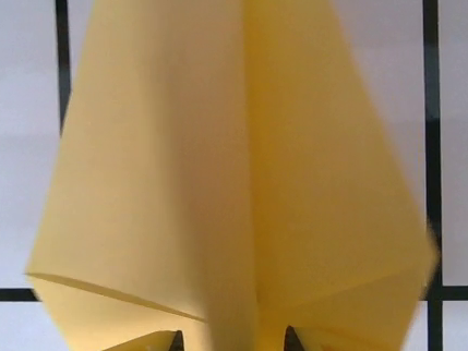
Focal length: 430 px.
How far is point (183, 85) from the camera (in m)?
0.114
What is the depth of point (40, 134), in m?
0.122
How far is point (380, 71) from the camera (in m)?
0.113
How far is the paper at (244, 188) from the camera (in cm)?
11.7
